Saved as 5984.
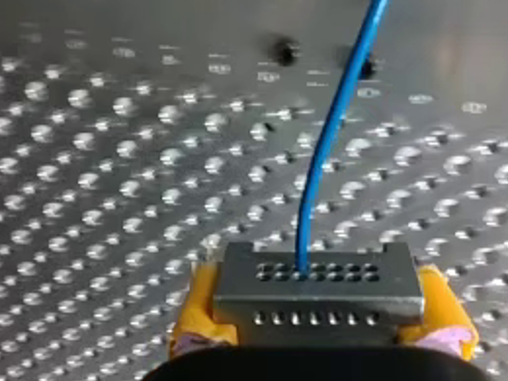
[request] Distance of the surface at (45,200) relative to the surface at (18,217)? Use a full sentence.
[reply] Between the surface at (18,217) and the surface at (45,200), the distance is 2.1 cm.
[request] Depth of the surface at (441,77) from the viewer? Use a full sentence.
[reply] From the viewpoint of this photo, the surface at (441,77) is 21.5 cm away.
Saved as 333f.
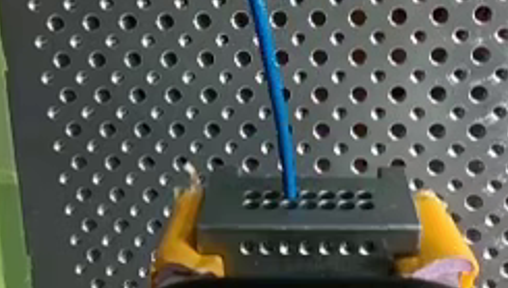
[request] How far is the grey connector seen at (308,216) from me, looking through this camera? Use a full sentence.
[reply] In this image, the depth of the grey connector seen at (308,216) is roughly 11.4 cm.
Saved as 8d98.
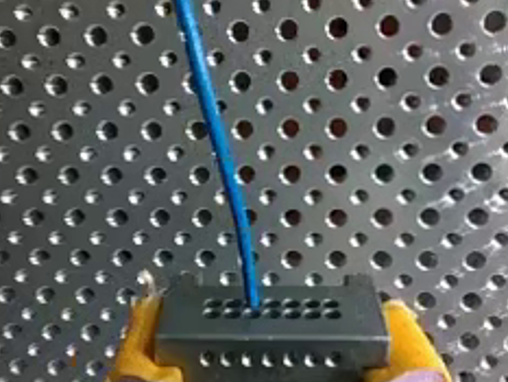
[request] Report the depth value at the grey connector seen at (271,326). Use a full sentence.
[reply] The z-distance from the camera to the grey connector seen at (271,326) is 11.2 cm.
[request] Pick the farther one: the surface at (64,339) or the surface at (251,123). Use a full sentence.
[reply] For the surface at (64,339) versus the surface at (251,123), the deeper object is the surface at (64,339).
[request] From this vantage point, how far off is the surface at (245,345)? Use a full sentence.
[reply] The estimated depth of the surface at (245,345) from the camera is 11.0 cm.
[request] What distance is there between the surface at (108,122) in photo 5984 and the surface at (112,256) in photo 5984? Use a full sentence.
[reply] The distance separating the surface at (108,122) in photo 5984 and the surface at (112,256) in photo 5984 is roughly 7.3 cm.
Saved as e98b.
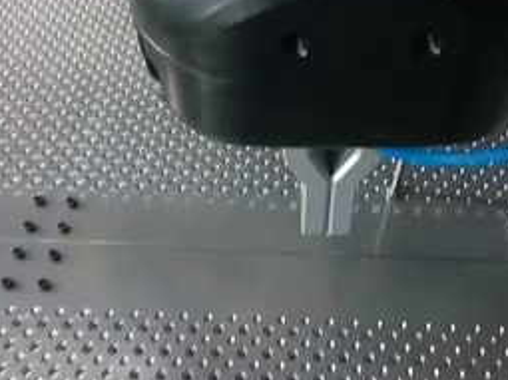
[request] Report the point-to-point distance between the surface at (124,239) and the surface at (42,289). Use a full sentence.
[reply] Taking depth into account, the surface at (124,239) and the surface at (42,289) are 7.9 cm apart.
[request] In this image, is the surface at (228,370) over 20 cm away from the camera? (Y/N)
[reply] Y
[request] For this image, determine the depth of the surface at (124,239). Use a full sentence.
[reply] The surface at (124,239) appears at a camera distance of 54.7 cm.
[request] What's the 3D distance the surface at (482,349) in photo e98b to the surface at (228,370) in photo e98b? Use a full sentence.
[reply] distance from the surface at (482,349) in photo e98b to the surface at (228,370) in photo e98b is roughly 20.4 cm
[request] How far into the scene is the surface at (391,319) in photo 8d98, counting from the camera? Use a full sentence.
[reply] The distance from the camera to the surface at (391,319) in photo 8d98 is 12.2 cm.
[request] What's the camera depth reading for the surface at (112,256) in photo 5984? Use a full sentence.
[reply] The surface at (112,256) in photo 5984 appears at a camera distance of 30.0 cm.
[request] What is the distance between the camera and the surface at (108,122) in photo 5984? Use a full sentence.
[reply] In camera coordinates, the surface at (108,122) in photo 5984 has a depth of 26.3 cm.
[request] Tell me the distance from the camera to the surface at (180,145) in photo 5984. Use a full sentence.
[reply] The camera sees the surface at (180,145) in photo 5984 at a depth of 25.9 cm.
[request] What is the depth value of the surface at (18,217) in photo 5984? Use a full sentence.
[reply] The surface at (18,217) in photo 5984 lies at roughly 30.3 cm from the camera.
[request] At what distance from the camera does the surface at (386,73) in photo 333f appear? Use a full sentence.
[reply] The surface at (386,73) in photo 333f has a depth from the camera of 31.3 cm.
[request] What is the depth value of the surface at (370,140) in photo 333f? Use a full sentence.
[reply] The surface at (370,140) in photo 333f sits 32.7 cm from the camera.
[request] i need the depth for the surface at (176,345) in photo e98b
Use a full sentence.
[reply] In camera coordinates, the surface at (176,345) in photo e98b has a depth of 47.7 cm.
